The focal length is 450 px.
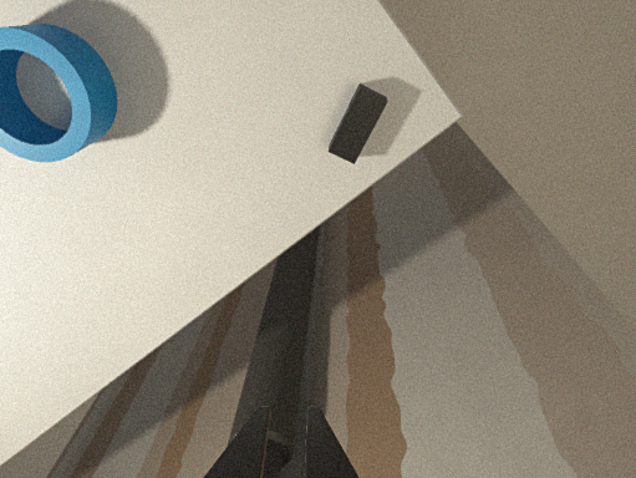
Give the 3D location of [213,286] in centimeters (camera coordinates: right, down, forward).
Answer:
(-11.7, 5.4, 50.1)

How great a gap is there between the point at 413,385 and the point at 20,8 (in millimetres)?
569

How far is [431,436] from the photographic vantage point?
49.8 cm

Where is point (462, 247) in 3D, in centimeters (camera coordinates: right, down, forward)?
(23.2, 1.3, 71.6)

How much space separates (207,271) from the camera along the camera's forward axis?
49.2 cm

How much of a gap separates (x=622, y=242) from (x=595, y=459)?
1.329 m

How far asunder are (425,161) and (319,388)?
24.41 inches

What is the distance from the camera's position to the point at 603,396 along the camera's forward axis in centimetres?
40.1

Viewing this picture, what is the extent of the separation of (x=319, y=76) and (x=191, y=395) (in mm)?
886

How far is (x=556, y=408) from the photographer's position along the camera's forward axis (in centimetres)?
42.2

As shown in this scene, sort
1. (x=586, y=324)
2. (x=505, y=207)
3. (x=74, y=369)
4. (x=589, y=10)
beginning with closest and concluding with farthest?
(x=586, y=324)
(x=74, y=369)
(x=505, y=207)
(x=589, y=10)

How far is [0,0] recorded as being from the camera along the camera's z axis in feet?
1.222

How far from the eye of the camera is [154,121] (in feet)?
1.359

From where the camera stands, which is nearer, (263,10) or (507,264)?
(263,10)

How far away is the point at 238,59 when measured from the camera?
384 mm

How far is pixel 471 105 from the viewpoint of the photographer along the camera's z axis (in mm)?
1269

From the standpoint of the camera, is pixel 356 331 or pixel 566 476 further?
pixel 356 331
